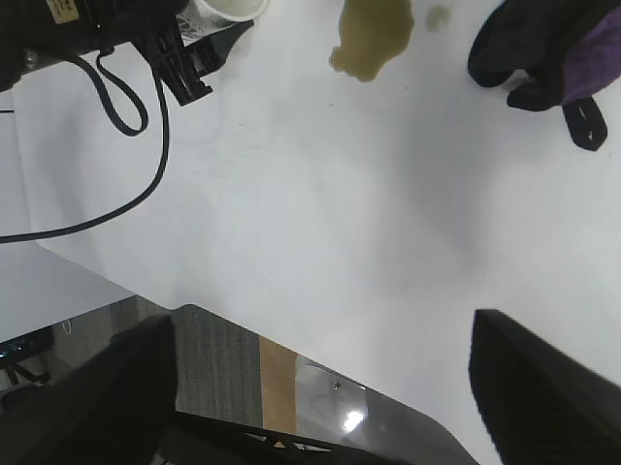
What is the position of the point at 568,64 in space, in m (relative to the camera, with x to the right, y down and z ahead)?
(0.125, -0.078, 0.248)

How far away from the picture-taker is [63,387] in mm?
87

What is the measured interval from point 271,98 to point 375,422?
0.299 meters

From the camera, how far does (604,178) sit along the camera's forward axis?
0.292 m

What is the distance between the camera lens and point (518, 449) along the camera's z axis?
0.098 metres

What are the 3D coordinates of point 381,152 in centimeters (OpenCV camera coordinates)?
(5.2, -5.3, 37.9)

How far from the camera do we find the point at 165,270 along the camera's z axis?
59.1 cm

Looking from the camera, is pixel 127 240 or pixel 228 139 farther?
pixel 127 240

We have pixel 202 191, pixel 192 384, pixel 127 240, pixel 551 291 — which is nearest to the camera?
pixel 551 291

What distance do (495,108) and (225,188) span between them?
270 mm

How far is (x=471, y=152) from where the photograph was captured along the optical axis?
337mm

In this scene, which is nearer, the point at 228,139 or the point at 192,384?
the point at 228,139

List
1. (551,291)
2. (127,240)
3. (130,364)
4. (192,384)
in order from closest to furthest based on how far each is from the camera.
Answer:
(130,364), (551,291), (127,240), (192,384)

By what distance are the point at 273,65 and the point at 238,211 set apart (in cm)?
14.4

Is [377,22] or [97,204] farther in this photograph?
[97,204]

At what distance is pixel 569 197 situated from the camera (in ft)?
1.003

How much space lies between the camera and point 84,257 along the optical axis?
0.716m

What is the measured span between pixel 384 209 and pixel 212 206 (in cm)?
20.2

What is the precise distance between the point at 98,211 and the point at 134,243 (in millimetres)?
84

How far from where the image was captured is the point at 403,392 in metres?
0.406

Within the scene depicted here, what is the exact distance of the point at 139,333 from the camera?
10.6cm

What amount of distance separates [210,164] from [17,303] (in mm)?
557

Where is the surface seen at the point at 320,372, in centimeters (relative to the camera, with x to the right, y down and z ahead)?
(0.6, 14.2, 46.8)
